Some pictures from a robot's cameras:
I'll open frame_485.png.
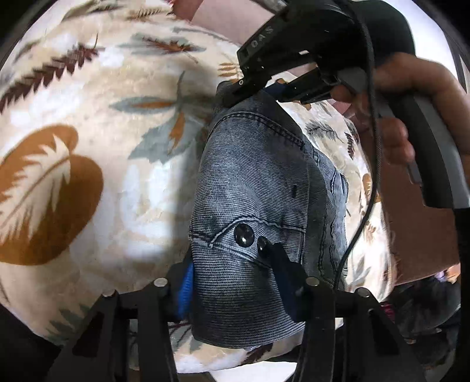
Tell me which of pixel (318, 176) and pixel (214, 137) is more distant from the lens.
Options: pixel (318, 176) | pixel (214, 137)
pixel (318, 176)

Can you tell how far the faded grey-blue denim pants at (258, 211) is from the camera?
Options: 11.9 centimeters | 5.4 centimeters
11.9 centimeters

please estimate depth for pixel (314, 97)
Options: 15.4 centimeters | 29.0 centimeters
15.4 centimeters

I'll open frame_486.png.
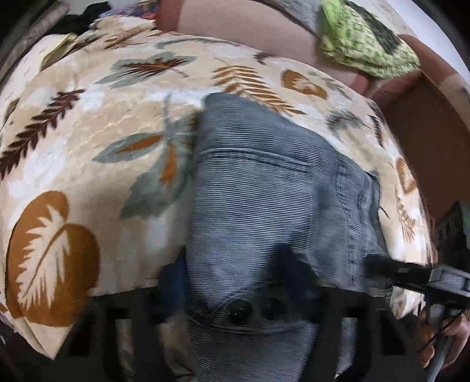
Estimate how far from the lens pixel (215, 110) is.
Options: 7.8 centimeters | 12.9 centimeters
12.9 centimeters

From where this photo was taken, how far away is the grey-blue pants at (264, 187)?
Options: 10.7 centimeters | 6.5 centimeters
10.7 centimeters

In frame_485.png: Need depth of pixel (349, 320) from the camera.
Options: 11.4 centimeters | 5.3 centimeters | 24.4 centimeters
5.3 centimeters

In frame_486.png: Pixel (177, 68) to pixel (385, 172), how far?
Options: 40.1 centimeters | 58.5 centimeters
40.1 centimeters

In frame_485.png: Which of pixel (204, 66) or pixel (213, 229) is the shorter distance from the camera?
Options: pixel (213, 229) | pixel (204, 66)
pixel (213, 229)

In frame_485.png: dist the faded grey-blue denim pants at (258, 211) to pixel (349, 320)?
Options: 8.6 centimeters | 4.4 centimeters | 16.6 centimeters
8.6 centimeters

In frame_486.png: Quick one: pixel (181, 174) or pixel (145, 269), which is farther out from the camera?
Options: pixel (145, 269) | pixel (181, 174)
pixel (181, 174)

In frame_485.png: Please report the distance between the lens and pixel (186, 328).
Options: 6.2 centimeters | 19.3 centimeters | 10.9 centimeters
10.9 centimeters

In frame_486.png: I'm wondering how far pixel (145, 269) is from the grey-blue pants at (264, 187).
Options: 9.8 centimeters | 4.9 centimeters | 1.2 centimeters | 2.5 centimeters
9.8 centimeters

